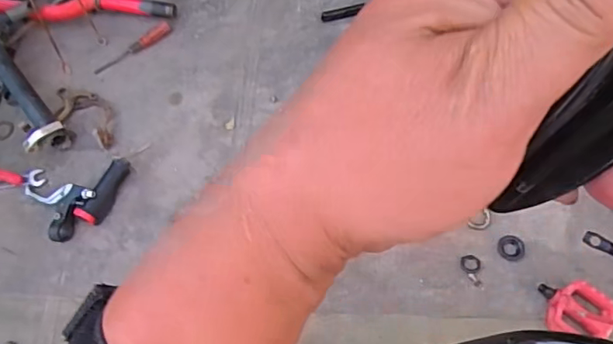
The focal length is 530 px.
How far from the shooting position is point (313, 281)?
16.2 cm

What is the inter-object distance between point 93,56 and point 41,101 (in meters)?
0.115

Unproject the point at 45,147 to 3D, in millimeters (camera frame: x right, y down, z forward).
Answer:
(-384, -36, 781)

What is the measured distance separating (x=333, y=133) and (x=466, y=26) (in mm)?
42

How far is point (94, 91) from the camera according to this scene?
2.777ft

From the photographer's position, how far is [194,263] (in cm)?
15.0

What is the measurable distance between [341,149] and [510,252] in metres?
0.671

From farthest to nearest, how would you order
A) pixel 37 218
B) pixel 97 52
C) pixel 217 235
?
pixel 97 52, pixel 37 218, pixel 217 235

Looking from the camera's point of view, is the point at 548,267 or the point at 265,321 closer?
the point at 265,321

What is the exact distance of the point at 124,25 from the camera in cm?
87.9

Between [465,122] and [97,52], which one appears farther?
[97,52]

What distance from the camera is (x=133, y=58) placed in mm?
860

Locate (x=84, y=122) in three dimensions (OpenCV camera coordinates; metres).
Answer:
(-0.348, -0.078, 0.832)

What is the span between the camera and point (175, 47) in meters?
0.875

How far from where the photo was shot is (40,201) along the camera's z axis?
78.1 cm

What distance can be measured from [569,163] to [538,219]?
0.649 meters

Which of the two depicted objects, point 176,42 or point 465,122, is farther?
point 176,42

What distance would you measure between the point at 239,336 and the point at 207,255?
2.6 cm

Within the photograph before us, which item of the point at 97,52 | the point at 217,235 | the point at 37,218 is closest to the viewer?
the point at 217,235

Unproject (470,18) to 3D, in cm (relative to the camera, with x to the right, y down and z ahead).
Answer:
(4.0, -3.7, 13.0)

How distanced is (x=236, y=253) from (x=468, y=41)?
0.272 feet

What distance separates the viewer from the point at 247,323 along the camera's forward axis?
0.504 feet

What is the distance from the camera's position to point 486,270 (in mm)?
733
